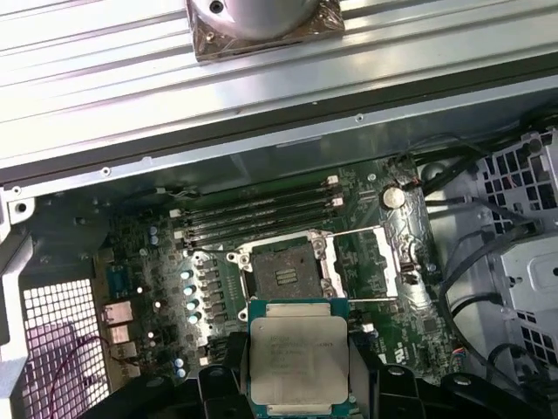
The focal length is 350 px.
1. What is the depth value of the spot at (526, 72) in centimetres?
18.1
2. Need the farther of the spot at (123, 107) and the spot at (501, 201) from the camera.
spot at (123, 107)
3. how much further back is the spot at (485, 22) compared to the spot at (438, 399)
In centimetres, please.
25.3
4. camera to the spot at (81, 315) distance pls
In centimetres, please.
27.1
